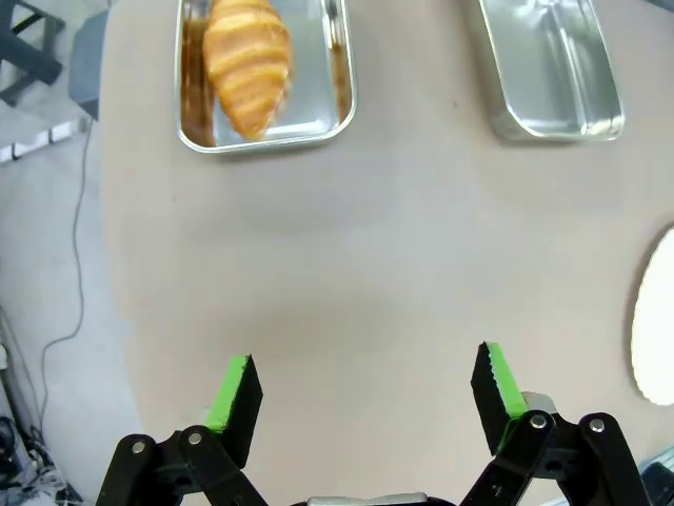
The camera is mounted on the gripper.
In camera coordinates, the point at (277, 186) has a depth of 30 cm.
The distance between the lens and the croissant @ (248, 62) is 25 cm.
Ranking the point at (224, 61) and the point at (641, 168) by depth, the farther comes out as the point at (641, 168).
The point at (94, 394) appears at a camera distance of 118 cm.
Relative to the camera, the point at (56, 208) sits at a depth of 114 cm.
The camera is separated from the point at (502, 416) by 10 cm.
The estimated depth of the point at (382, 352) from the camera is 31 cm.
